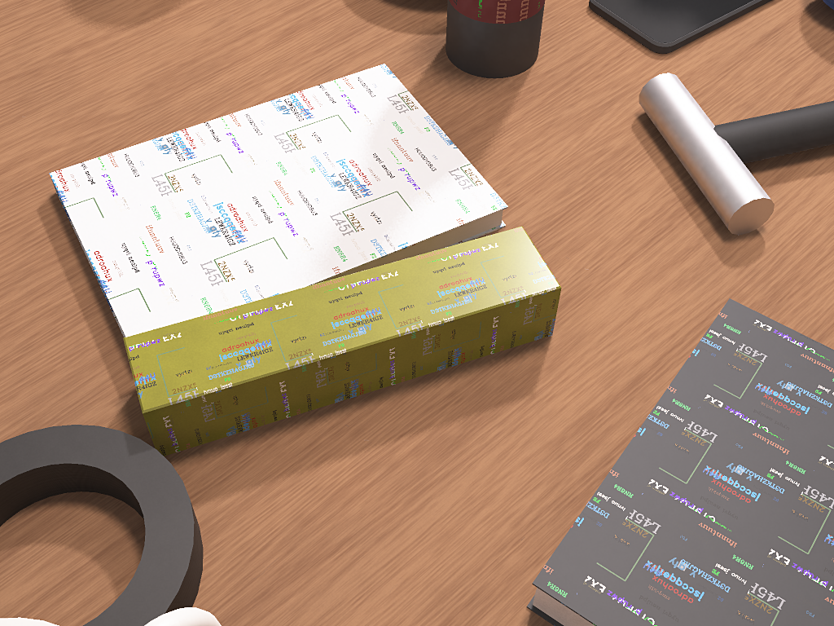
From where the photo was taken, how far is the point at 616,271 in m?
0.521

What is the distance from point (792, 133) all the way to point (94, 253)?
0.386m

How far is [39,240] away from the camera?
52.9 cm

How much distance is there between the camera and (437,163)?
55.0 centimetres

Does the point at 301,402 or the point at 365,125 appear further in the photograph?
the point at 365,125

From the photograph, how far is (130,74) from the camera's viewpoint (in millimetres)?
620

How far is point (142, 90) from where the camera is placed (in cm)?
61.0

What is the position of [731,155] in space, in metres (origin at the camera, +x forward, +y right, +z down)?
(0.541, 0.172, -0.086)

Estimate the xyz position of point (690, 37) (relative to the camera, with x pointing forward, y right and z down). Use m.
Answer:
(0.643, 0.177, -0.178)

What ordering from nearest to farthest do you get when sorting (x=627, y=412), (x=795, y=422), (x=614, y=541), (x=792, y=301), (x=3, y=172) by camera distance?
(x=614, y=541) → (x=795, y=422) → (x=627, y=412) → (x=792, y=301) → (x=3, y=172)

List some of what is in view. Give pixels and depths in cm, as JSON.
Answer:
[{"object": "hammer", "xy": [731, 147], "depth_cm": 55.3}, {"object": "box", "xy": [340, 338], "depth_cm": 44.3}]

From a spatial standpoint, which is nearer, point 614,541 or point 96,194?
point 614,541

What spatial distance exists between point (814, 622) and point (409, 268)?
227 millimetres

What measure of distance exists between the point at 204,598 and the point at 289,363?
0.340ft

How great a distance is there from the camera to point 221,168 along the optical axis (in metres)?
0.545

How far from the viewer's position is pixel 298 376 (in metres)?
0.439

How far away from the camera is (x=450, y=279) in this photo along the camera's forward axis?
466 millimetres
